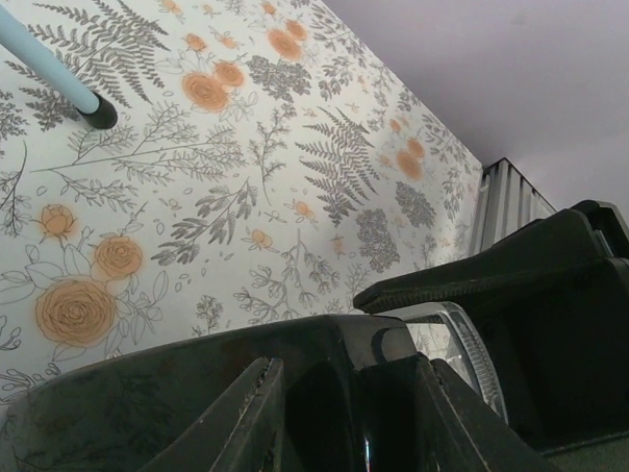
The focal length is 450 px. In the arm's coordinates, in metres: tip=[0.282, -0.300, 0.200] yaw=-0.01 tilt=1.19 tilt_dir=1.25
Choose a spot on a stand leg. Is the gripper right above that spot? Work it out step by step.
Stand leg: pixel (4, 31)
Where the gripper would land: (351, 383)
Offset right in the image ≈ -0.117 m
Offset up in the image ≈ 0.157 m
Image right, in the arm's axes = (cos(yaw), sin(yaw)) = (cos(-0.01), sin(-0.01)) = (1.000, -0.010)
Image up, in the arm's axes = (-sin(yaw), cos(yaw)) = (0.010, 1.000)
Move = offset right · image right + offset up · image up = -0.117 · (1.000, -0.010) + 0.157 · (0.010, 1.000) = (-0.115, 0.158) m
Target = tip + move = (0.282, -0.300) + (-0.115, 0.158) = (0.167, -0.142) m
Distance to move = √((-0.115)² + 0.158²) = 0.195 m
Lined up (within 0.02 m)? 0.195 ≥ 0.02, so no
